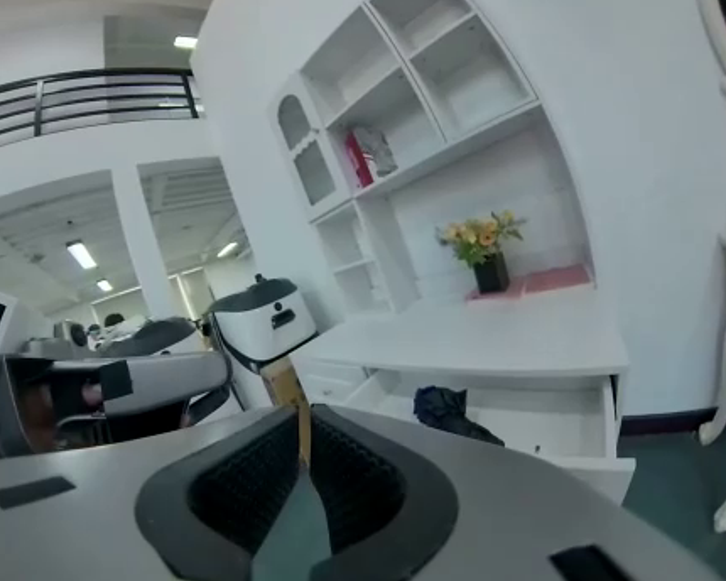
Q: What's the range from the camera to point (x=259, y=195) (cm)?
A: 178 cm
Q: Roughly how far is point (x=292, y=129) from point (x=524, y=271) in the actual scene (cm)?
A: 115 cm
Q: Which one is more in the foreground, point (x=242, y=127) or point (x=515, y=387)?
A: point (x=515, y=387)
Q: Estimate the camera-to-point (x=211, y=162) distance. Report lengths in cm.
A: 192 cm
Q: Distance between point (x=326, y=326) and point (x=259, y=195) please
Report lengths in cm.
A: 114 cm
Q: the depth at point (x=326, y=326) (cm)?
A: 179 cm
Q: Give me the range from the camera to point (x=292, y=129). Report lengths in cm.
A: 103 cm
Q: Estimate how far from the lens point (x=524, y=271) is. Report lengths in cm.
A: 92 cm
